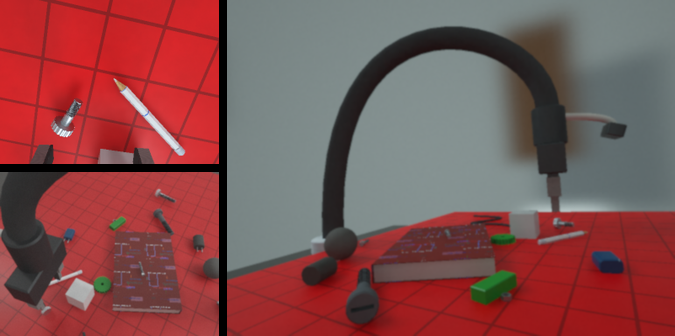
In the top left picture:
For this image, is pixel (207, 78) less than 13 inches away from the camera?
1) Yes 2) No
1) Yes
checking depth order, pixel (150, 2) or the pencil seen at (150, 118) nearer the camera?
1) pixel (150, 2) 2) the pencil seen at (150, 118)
1) pixel (150, 2)
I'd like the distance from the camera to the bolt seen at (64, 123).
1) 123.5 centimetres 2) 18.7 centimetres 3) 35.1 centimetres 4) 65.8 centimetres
2) 18.7 centimetres
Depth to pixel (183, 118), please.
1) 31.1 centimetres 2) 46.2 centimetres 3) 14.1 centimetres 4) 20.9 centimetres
4) 20.9 centimetres
